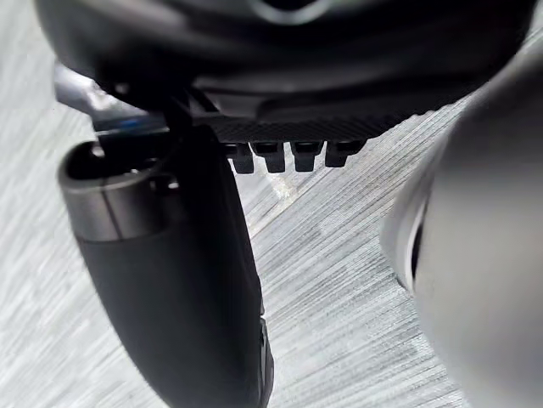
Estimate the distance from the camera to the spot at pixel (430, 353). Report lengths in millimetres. 472 mm
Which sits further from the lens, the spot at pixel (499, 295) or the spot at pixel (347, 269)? the spot at pixel (347, 269)
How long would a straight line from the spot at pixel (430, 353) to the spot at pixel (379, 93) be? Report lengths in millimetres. 581 mm
